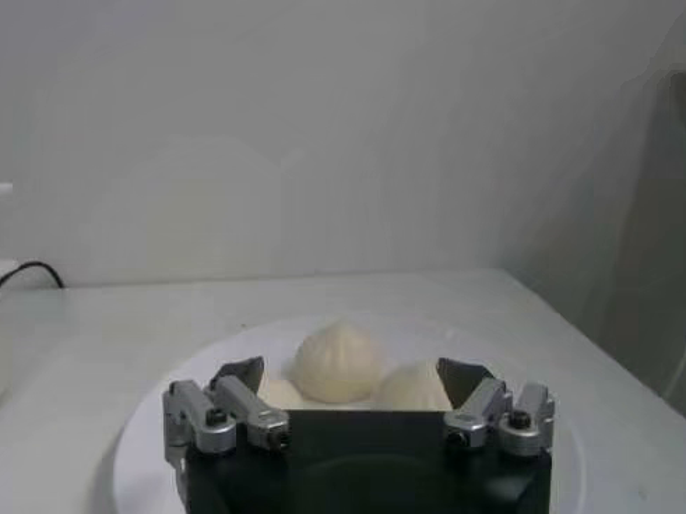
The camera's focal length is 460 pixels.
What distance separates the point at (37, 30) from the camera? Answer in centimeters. Maybe 52.0 centimeters.
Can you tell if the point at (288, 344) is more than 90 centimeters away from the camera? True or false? false
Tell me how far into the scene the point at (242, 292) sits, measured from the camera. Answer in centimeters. The depth is 64.7 centimeters.
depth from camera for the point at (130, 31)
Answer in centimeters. It's roughly 52.8 centimeters from the lens.
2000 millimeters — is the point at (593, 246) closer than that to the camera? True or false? true
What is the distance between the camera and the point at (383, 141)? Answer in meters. The camera is 0.595 meters from the point at (383, 141).
